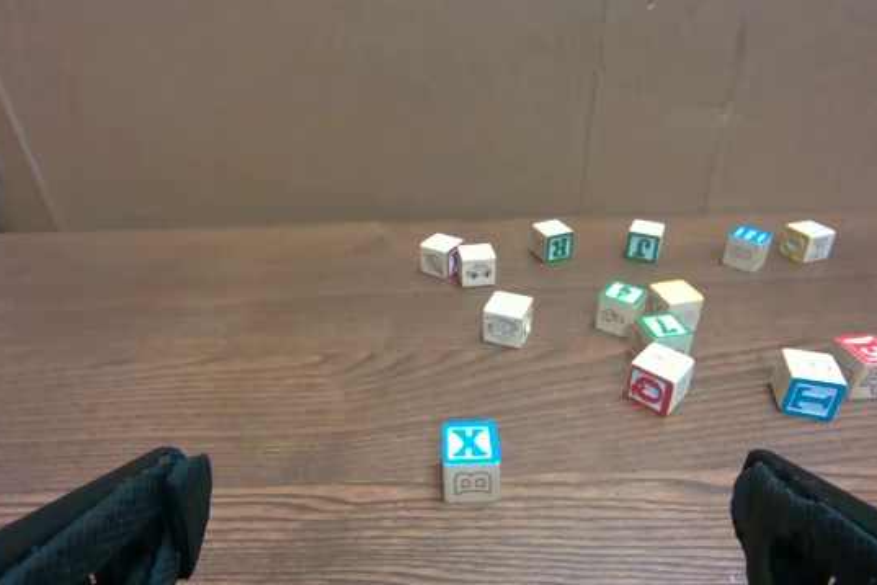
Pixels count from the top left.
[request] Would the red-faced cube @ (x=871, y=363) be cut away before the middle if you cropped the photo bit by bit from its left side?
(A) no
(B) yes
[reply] (A)
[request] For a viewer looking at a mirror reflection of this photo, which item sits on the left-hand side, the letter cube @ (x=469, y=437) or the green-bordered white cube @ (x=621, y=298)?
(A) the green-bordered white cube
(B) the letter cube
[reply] (A)
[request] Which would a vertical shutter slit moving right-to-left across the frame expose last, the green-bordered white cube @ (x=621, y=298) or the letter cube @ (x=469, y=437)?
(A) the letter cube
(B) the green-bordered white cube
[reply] (A)
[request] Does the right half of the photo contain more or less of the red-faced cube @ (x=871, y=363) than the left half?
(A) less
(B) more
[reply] (B)
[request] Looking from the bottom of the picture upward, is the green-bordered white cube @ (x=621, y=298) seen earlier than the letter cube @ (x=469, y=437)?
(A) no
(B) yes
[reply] (A)
